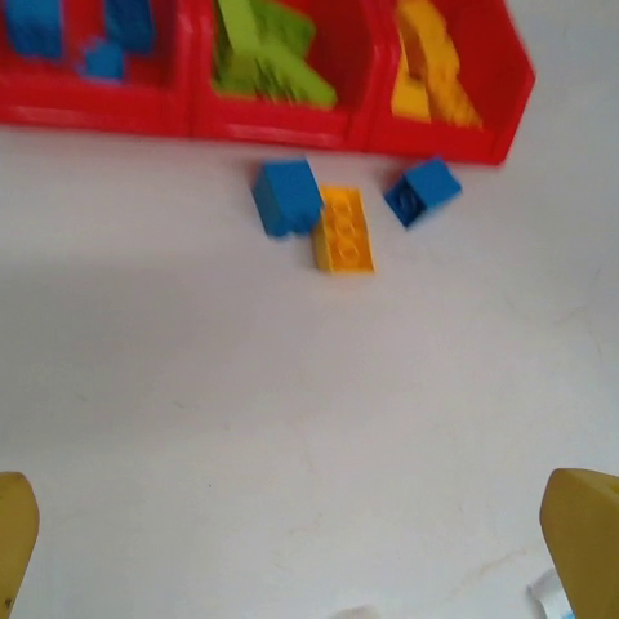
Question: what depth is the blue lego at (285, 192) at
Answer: 12.5 in

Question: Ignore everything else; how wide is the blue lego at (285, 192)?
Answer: 1.6 in

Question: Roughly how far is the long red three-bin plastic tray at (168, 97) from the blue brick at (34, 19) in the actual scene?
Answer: 3.8 in

